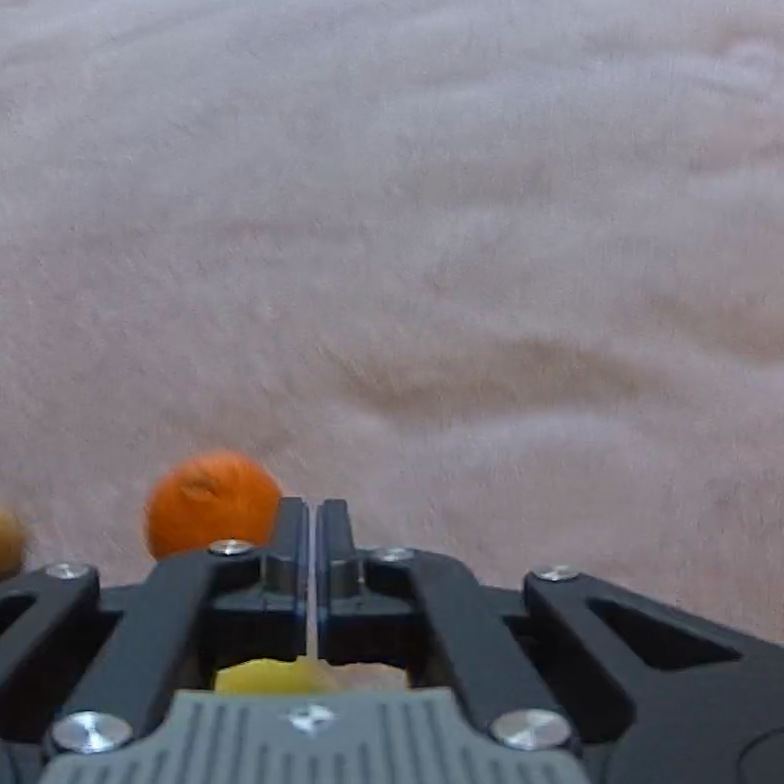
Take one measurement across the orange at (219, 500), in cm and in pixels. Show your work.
True span: about 4.5 cm
Endpoints: (145, 511), (280, 492)
Apparent span = sqrt((280 - 145)^2 + (511 - 492)^2) = 136 px
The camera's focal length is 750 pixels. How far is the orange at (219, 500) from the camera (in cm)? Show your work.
Depth = focal length * true span / apparent span = 750 * 4.5 / 136 = 24.8 cm
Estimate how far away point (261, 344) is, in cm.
31.8
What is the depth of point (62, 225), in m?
0.426
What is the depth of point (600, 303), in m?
0.283
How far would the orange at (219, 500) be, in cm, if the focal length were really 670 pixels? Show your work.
Depth = focal length * true span / apparent span = 670 * 4.5 / 136 = 22.2 cm
